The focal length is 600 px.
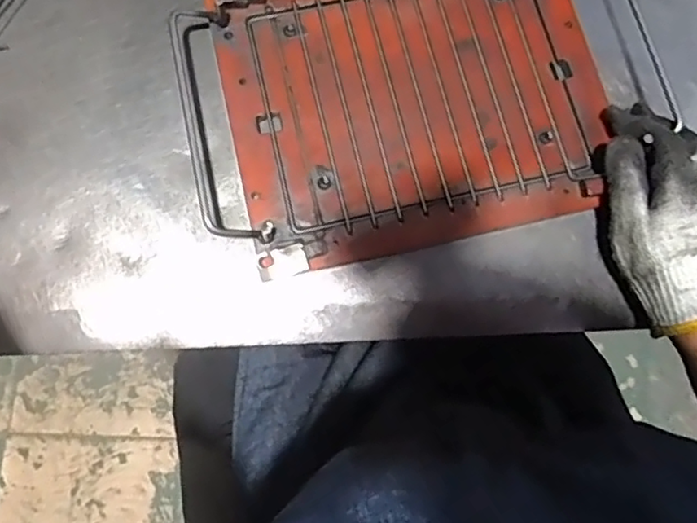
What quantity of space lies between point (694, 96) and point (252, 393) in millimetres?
461

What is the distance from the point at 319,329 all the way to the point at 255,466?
0.14 m

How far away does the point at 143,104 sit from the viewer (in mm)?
465

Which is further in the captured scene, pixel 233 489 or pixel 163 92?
pixel 233 489

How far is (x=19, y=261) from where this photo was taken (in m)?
0.44

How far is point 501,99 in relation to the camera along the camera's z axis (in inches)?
18.93

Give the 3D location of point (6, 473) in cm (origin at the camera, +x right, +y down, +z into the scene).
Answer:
(-59.2, 35.8, 107.2)

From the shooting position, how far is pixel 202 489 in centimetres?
54.2

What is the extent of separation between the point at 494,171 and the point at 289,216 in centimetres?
16.4

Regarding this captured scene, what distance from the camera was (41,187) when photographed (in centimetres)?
45.2

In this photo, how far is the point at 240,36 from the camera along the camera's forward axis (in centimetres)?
46.8

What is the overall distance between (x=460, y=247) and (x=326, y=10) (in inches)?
8.73

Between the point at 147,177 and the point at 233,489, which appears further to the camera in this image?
the point at 233,489

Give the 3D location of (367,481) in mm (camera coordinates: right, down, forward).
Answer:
(8, 97, 291)

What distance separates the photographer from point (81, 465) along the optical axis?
3.551 ft

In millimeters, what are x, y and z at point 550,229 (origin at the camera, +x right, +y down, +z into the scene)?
(156, -28, 476)

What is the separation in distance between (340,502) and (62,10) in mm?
436

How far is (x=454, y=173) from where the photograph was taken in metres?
0.47

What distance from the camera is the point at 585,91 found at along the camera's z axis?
48.6 centimetres
